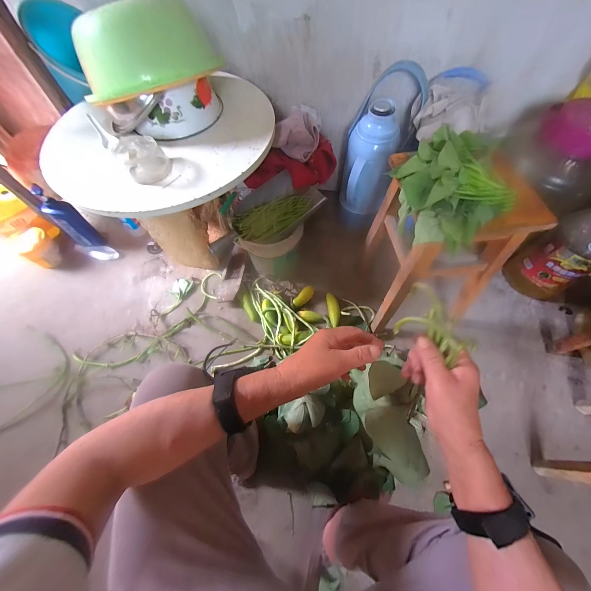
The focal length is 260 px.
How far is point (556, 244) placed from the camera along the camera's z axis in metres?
0.709

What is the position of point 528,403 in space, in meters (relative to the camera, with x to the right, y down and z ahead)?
(0.647, 0.300, 0.712)

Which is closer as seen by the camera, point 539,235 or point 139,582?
point 139,582

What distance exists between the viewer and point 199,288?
0.917 m

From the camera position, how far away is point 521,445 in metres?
0.653

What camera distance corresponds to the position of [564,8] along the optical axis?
22.68 inches

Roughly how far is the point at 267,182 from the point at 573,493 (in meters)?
1.097

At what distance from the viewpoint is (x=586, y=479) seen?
529mm

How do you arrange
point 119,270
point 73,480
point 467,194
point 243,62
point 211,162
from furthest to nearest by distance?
point 119,270 > point 243,62 > point 211,162 > point 467,194 > point 73,480

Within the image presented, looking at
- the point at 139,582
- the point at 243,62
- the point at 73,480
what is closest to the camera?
the point at 73,480

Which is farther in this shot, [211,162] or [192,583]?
[211,162]

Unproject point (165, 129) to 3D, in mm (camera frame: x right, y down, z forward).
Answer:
(-318, -406, 627)

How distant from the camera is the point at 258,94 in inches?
27.62

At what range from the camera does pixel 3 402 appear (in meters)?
0.782

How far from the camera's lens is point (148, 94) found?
0.580 meters

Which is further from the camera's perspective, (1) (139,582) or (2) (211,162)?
(2) (211,162)

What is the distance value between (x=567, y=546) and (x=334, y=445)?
1.722 feet

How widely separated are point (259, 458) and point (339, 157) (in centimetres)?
99.7

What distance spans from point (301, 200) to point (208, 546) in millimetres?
744

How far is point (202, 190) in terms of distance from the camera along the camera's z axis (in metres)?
0.560

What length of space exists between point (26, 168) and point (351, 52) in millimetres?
1110

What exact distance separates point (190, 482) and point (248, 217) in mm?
624

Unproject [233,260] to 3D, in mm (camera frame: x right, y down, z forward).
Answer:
(-232, -129, 959)
